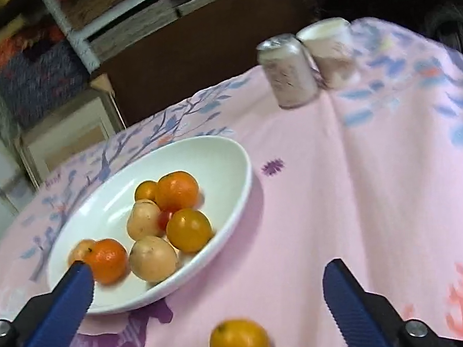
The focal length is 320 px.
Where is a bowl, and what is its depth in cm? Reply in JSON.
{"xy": [217, 162], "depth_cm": 36.1}
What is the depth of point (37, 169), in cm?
144.1
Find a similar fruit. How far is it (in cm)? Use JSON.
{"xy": [240, 343], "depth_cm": 16.3}
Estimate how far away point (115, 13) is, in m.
1.101
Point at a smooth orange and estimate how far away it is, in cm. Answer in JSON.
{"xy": [106, 259], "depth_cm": 28.1}
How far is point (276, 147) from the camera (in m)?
0.364
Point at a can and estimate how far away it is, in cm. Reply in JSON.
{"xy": [283, 59], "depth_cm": 38.1}
